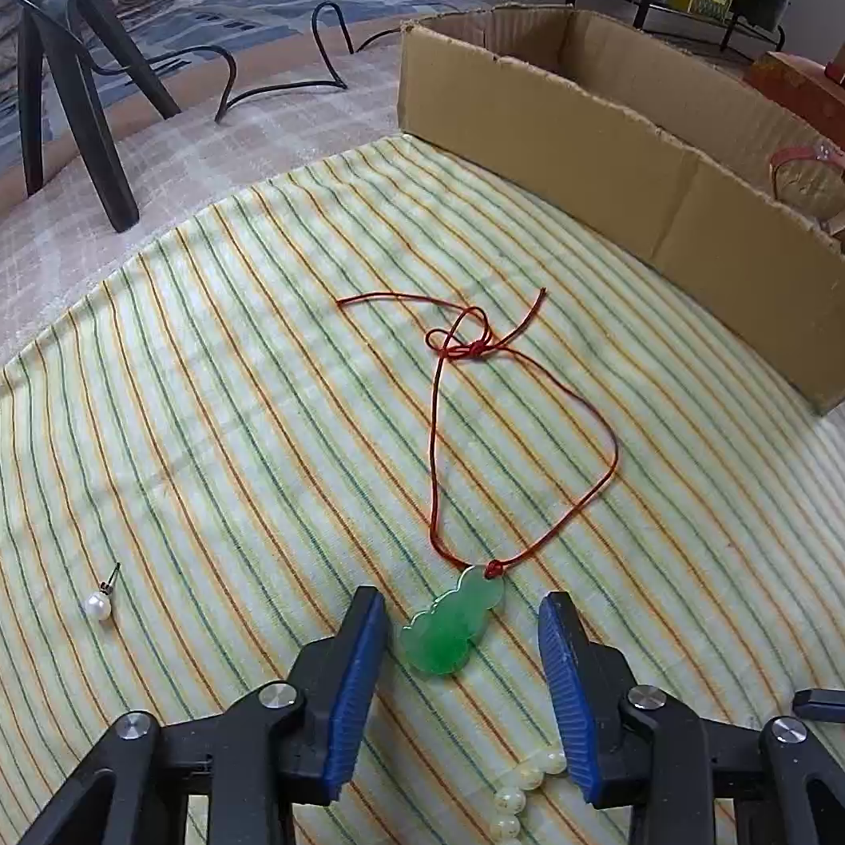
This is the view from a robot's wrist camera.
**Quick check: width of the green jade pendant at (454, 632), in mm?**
16

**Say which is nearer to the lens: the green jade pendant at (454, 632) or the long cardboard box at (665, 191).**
green jade pendant

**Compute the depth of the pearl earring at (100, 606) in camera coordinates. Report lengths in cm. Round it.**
11

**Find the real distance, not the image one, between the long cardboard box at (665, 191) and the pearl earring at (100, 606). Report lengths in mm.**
228

